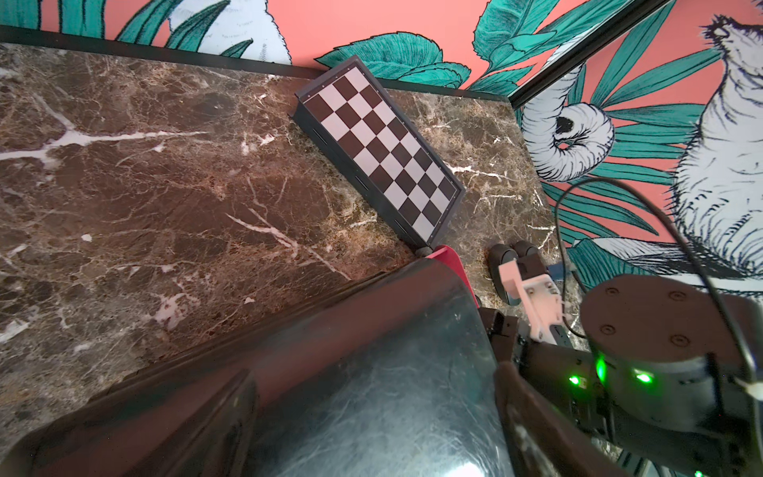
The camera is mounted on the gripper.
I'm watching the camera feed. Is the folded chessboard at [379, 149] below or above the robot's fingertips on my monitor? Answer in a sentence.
In the picture, the folded chessboard at [379, 149] is above the robot's fingertips.
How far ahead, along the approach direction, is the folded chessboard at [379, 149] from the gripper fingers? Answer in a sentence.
Along the tool axis, the folded chessboard at [379, 149] sits beyond the tool tip by 29.6 cm.
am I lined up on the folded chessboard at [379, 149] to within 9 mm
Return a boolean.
false
